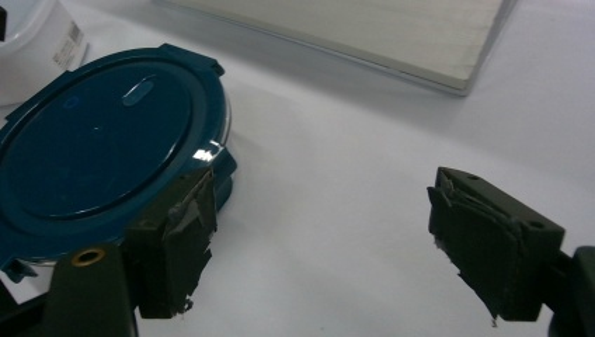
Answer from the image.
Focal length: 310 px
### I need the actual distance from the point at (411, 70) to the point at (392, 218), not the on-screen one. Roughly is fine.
approx. 127 mm

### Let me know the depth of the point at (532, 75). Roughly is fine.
approx. 237 mm

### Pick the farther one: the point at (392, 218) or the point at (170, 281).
the point at (392, 218)

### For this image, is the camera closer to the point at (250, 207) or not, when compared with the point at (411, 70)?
yes

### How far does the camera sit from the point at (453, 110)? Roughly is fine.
approx. 231 mm

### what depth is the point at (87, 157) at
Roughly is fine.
approx. 163 mm

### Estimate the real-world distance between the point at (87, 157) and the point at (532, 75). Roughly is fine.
approx. 313 mm

